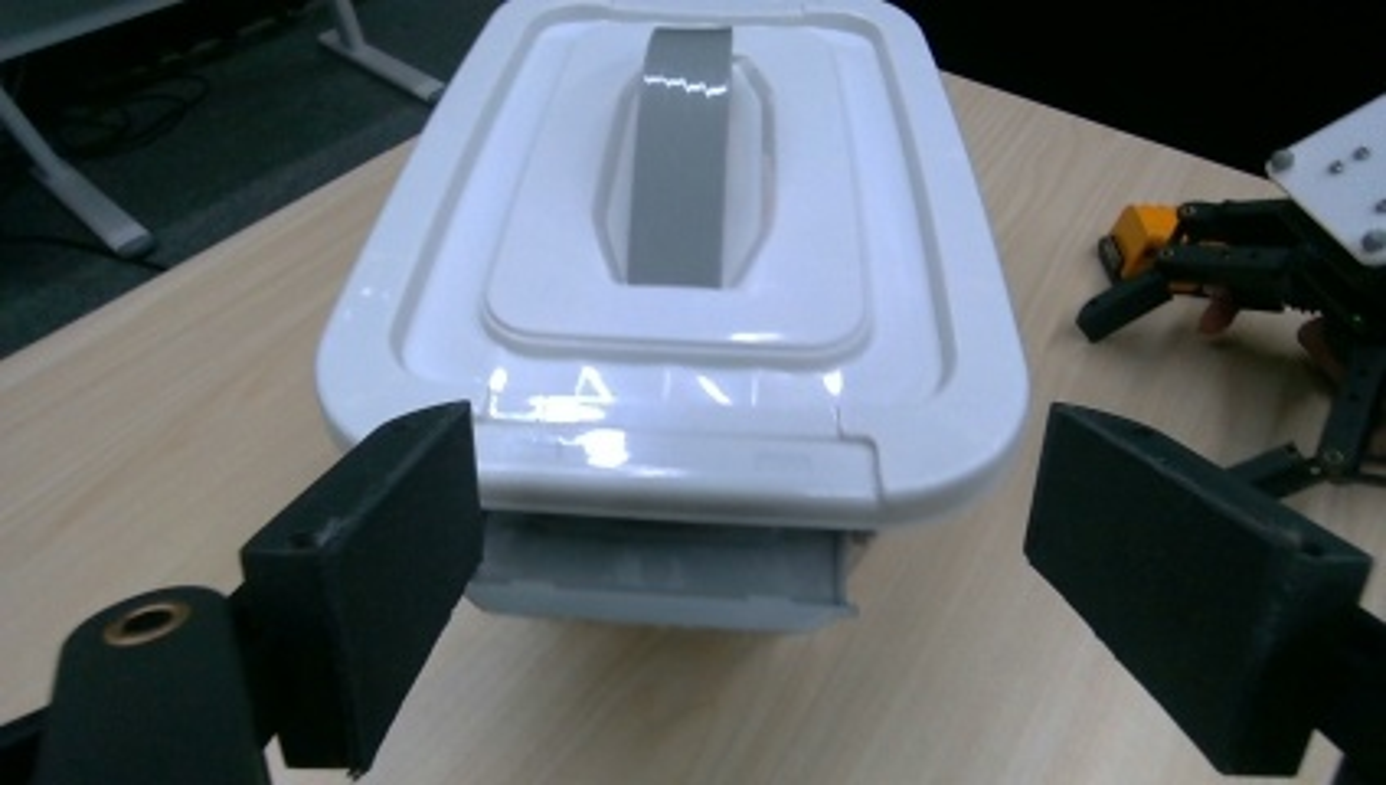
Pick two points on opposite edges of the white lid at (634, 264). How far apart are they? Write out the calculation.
True span ~ 16.4 cm
Opposite edges: (357, 264), (995, 264)
Apparent span = 995 - 357 = 638 px
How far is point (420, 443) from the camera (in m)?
0.081
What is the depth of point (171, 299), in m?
0.370
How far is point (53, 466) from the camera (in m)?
0.303
